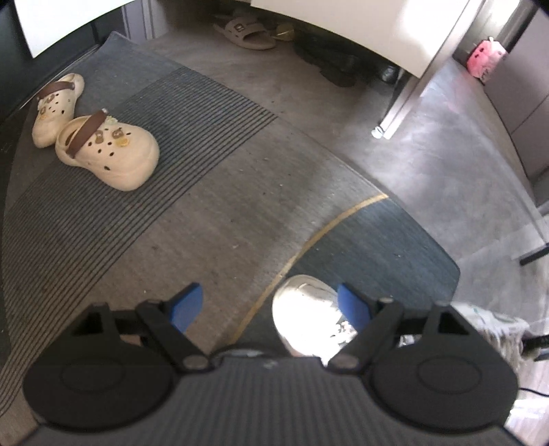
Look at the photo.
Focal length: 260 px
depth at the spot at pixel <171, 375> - 5.4 centimetres.
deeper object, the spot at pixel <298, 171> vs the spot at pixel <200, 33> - The spot at pixel <200, 33>.
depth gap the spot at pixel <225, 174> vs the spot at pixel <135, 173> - 6.1 centimetres.
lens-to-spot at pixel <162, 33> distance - 57.6 centimetres.
